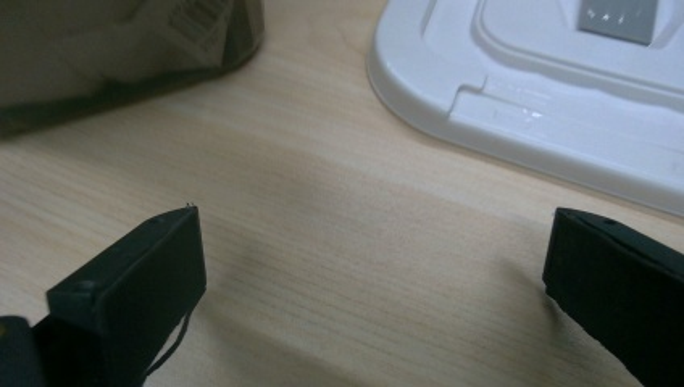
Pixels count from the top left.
range to the lid at <555, 87>:
12.6 centimetres
pixel <570, 142> z-depth:
11.2 centimetres
pixel <410, 326> observed depth:
9.6 centimetres
distance the lid at <555, 87> to pixel <91, 68>:
16.4 centimetres
estimated depth of pixel <83, 116>:
13.4 centimetres
pixel <91, 68> minus pixel <104, 331> depth:
6.7 centimetres
farther target (pixel <244, 371>, pixel <449, 150>):
Pixel <449, 150>
